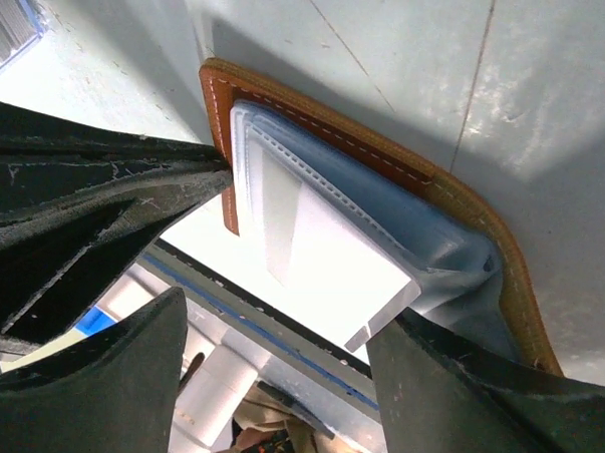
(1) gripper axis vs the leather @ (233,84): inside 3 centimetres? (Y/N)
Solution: N.
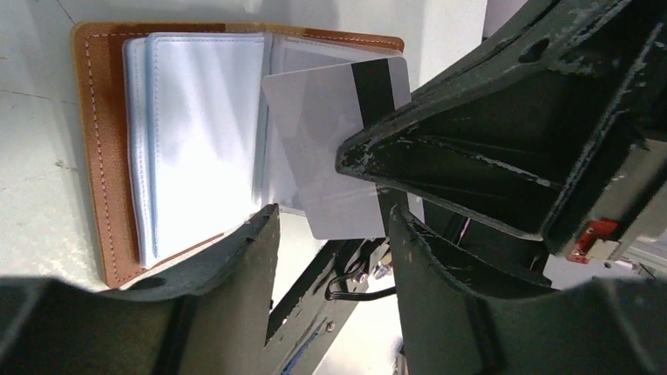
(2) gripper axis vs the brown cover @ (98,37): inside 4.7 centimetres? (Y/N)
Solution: N.
